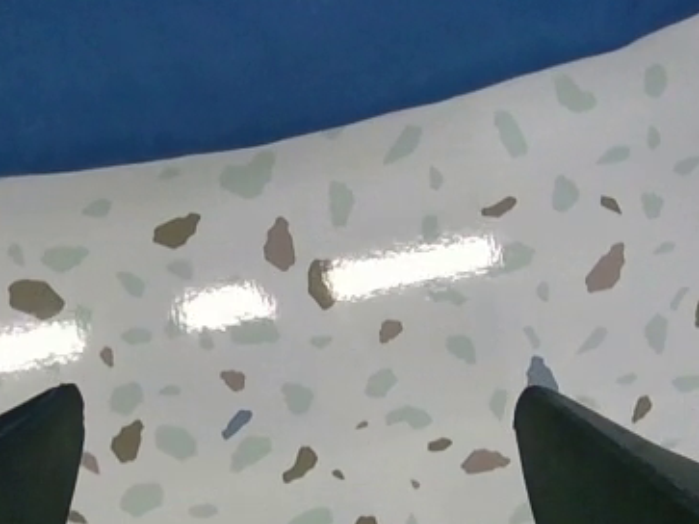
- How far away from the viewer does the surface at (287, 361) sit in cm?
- roughly 31 cm
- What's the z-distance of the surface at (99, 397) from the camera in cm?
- roughly 30 cm
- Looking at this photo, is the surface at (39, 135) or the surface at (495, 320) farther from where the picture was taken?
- the surface at (495, 320)
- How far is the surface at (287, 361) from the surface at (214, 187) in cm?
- roughly 8 cm
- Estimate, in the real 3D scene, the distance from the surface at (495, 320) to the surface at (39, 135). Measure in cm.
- roughly 19 cm
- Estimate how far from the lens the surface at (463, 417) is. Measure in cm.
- roughly 32 cm
